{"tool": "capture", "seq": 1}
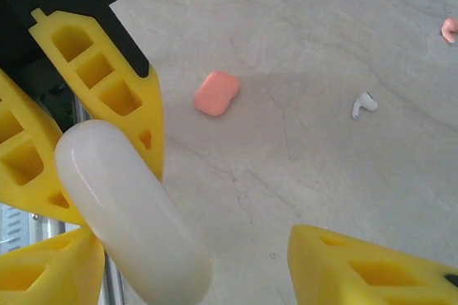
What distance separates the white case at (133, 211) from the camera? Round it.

Around 8 centimetres.

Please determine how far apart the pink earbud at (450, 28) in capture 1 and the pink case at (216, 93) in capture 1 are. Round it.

Around 29 centimetres.

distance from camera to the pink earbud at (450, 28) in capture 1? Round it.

Around 38 centimetres.

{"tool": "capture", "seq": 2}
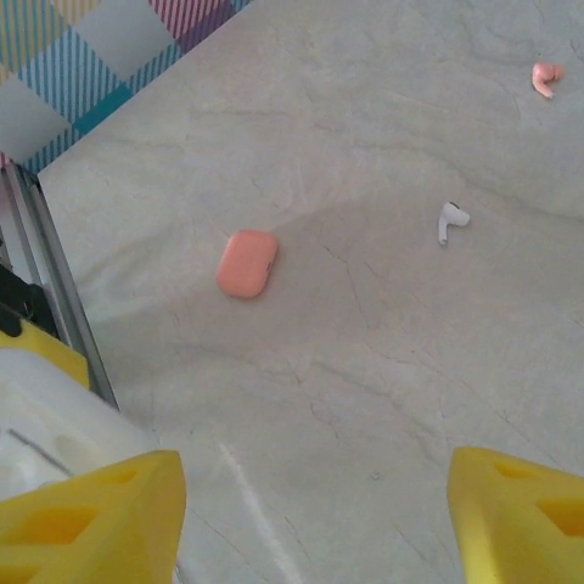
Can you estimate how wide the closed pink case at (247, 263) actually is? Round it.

Around 5 centimetres.

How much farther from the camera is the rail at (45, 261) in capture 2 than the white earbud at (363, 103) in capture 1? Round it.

15 centimetres.

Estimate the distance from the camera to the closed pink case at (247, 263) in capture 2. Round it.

Around 40 centimetres.

